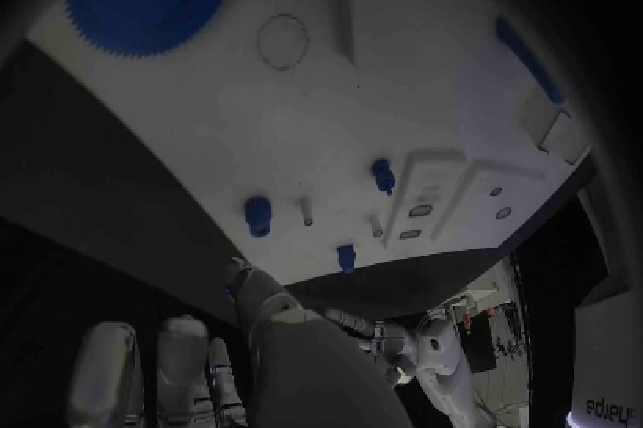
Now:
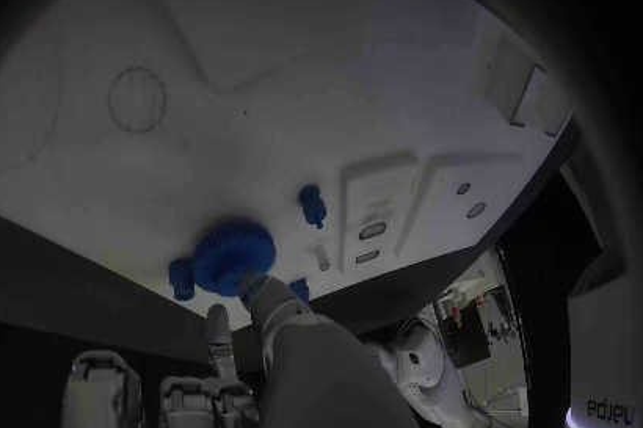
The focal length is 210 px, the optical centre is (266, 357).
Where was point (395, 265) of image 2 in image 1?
[429, 250]
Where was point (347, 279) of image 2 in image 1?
[387, 254]
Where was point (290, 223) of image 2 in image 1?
[360, 187]
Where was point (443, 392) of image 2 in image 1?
[456, 383]
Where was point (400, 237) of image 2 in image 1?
[439, 223]
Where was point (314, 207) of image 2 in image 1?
[385, 177]
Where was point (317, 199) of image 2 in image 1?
[387, 171]
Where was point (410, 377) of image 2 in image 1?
[428, 362]
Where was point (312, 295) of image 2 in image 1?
[357, 263]
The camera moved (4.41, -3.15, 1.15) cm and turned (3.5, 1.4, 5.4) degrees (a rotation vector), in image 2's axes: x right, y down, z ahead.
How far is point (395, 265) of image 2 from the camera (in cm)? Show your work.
Same point in image 1: (429, 250)
Lens distortion: too large to triangulate
Depth: about 22.6 cm
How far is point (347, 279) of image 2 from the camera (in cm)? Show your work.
Same point in image 1: (387, 254)
Lens distortion: too large to triangulate
Depth: about 24.3 cm
